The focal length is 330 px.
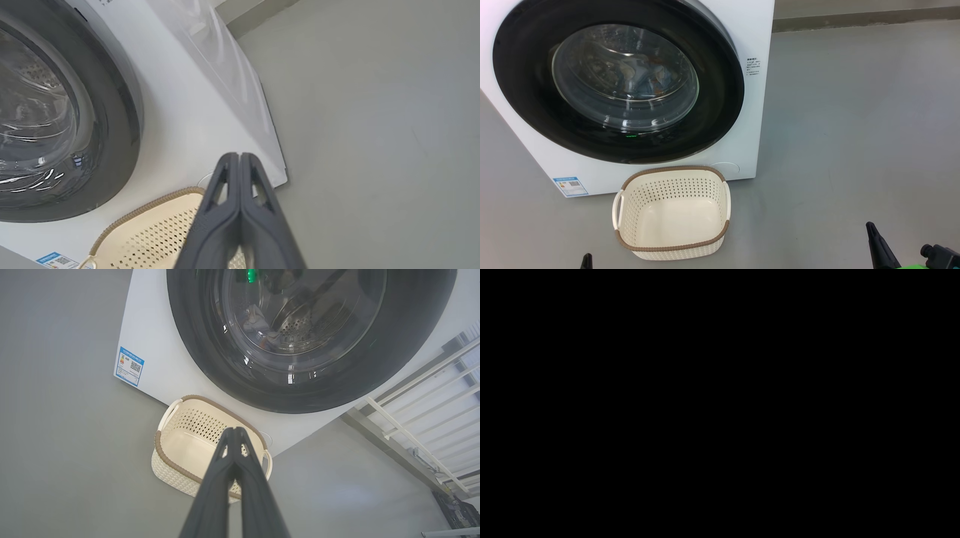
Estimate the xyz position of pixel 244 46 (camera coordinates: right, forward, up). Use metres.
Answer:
(0.015, 1.102, 0.302)

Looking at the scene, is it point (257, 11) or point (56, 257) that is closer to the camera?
point (56, 257)

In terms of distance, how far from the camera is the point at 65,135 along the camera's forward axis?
475 millimetres

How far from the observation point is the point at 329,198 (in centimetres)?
55.8

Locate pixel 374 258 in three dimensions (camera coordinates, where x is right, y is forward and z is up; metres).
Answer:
(0.180, 0.463, -0.167)

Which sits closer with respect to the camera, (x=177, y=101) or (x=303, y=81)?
(x=177, y=101)

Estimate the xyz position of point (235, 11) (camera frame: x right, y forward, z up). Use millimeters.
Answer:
(-15, 1135, 437)

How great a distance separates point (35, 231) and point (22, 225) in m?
0.028

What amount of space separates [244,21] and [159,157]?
74.6 cm

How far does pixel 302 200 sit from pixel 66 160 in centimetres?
38.7

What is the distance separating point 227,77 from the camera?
54.1cm

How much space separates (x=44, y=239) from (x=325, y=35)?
0.819 meters

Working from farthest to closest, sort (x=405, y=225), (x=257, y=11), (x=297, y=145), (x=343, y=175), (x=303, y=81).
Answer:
(x=257, y=11) > (x=303, y=81) > (x=297, y=145) > (x=343, y=175) > (x=405, y=225)

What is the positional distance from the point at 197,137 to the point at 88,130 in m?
0.158

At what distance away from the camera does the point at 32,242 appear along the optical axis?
0.654 metres

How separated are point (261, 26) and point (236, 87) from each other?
25.77 inches

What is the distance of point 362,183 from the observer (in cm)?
54.3

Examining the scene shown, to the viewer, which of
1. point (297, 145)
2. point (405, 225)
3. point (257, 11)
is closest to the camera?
point (405, 225)

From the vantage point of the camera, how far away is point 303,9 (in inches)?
41.30

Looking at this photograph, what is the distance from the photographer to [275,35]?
1.037 metres

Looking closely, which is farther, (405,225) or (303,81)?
(303,81)

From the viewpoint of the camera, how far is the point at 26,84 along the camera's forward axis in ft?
1.471

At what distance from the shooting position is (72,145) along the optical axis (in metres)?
0.471
